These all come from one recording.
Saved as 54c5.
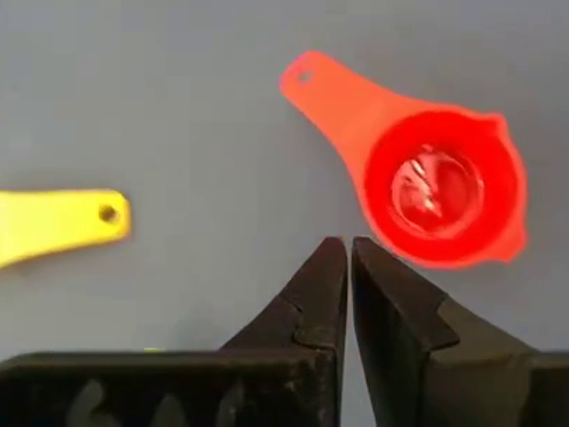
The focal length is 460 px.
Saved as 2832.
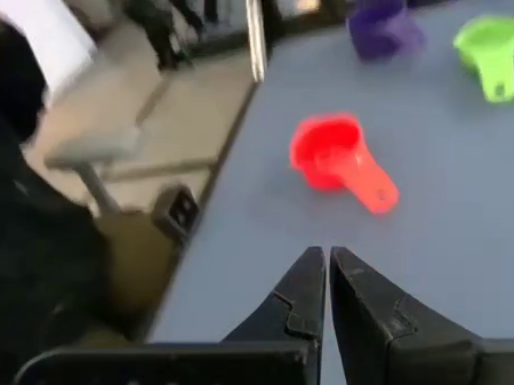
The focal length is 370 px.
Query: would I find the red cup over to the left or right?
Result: right
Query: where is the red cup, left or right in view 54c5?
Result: right
